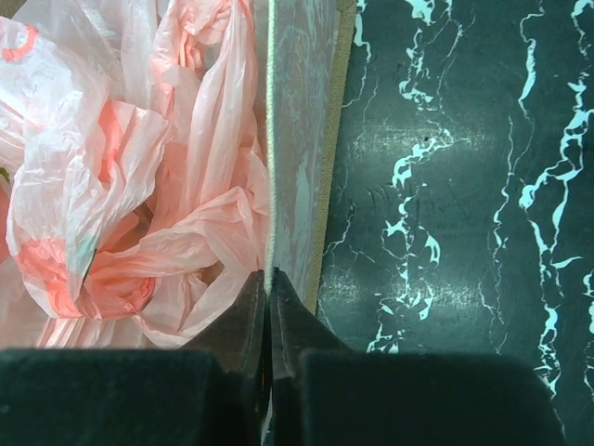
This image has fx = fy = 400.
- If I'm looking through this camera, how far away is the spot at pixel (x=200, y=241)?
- Around 17.8 cm.
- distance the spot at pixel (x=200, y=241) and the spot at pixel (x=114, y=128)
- Straight line: 6.1 cm.
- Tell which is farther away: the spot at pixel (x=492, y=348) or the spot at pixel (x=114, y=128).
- It would be the spot at pixel (x=492, y=348).
